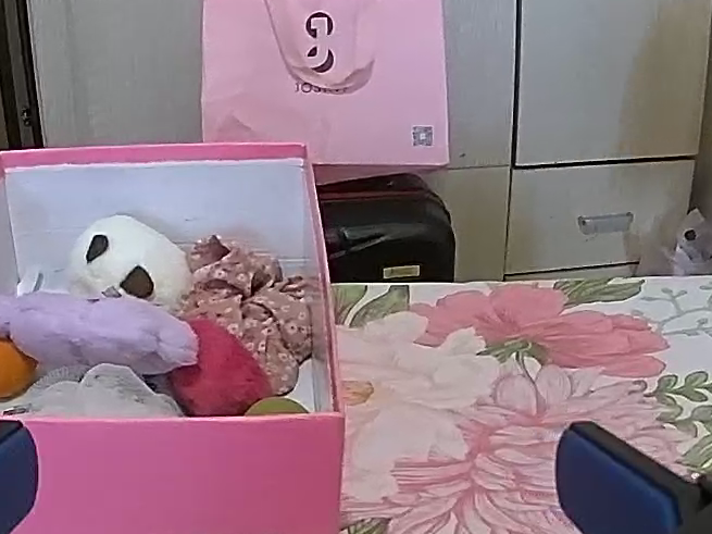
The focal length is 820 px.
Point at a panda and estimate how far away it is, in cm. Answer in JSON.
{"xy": [122, 265], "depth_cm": 46.4}
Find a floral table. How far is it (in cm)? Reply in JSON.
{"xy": [606, 396], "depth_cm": 43.8}
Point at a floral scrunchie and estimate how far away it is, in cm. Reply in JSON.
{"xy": [258, 298], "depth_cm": 47.3}
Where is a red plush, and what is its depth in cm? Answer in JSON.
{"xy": [220, 369], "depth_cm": 39.2}
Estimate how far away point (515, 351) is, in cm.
48.7
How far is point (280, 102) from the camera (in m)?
1.02
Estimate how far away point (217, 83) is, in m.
1.02
